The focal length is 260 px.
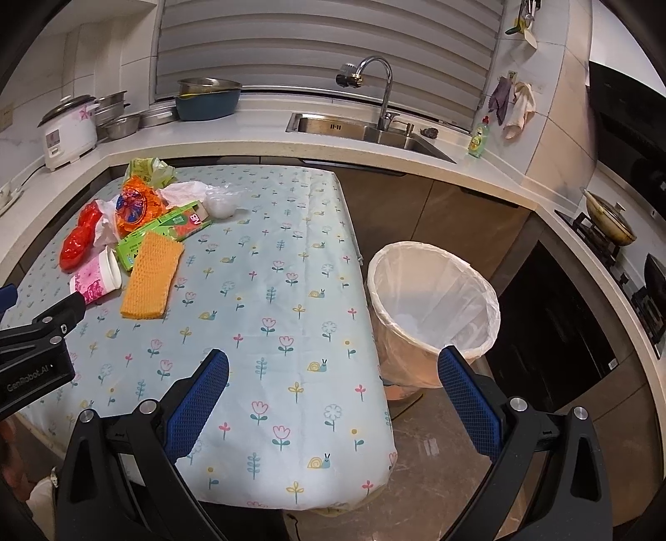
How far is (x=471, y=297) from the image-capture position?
1.492 ft

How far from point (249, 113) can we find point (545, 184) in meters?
1.35

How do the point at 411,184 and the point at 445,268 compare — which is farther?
the point at 411,184

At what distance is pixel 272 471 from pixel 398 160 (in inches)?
28.02

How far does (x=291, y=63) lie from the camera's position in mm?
830

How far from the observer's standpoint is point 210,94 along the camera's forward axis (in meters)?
0.66

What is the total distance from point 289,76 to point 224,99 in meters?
0.35

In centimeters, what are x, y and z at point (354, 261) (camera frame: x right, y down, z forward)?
(2.9, -2.7, 38.0)

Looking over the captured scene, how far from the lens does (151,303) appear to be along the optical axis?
0.25 metres

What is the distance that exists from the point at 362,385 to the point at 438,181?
0.68m

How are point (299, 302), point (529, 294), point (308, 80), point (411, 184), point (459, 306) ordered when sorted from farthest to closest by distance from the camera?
1. point (308, 80)
2. point (529, 294)
3. point (411, 184)
4. point (459, 306)
5. point (299, 302)

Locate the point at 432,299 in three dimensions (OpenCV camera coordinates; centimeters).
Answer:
(21.3, 4.2, 53.7)

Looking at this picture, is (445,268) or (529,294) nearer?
(445,268)

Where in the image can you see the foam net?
(152,275)

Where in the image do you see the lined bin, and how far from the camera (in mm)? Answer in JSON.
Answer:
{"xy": [433, 308], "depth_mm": 543}

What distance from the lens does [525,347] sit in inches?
32.49

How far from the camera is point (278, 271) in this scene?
1.105 ft

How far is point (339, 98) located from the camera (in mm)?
985

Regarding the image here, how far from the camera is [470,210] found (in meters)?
0.79
